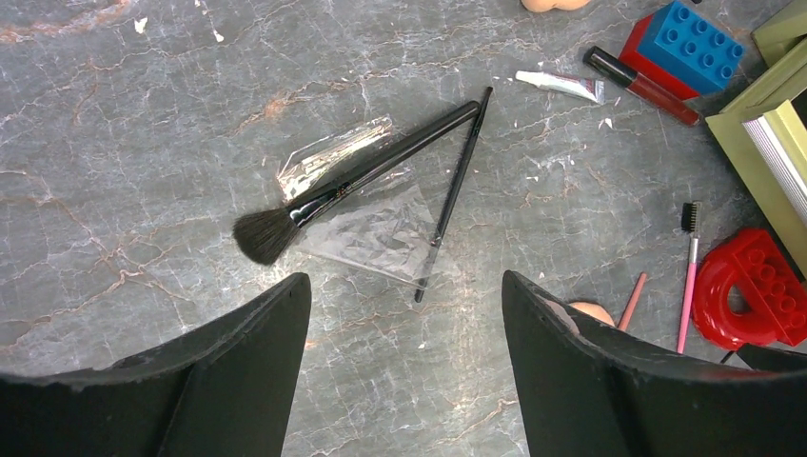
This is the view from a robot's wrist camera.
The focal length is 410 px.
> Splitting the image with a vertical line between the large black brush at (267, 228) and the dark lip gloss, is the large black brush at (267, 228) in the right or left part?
Left
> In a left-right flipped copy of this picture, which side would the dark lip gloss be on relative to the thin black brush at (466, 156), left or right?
Left
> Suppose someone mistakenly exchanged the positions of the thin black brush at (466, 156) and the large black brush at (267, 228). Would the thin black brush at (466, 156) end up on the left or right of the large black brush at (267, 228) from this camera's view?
Left
